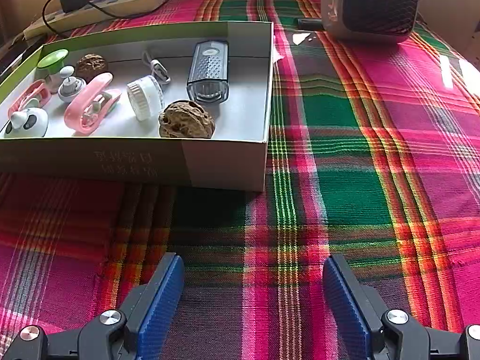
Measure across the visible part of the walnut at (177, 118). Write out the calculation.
Physical size: about 3.0 cm
Opposite edges: (158, 118), (213, 119)
Apparent size = sqrt((213 - 158)^2 + (119 - 118)^2) = 55 px
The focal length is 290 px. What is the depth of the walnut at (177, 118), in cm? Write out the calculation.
Depth = focal length * physical size / apparent size = 290 * 3.0 / 55 = 15.8 cm
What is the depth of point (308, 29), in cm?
29.5
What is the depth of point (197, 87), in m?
0.179
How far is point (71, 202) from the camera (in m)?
0.145
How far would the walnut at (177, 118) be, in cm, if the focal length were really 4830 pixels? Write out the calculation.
Depth = focal length * physical size / apparent size = 4830 * 3.0 / 55 = 263.5 cm
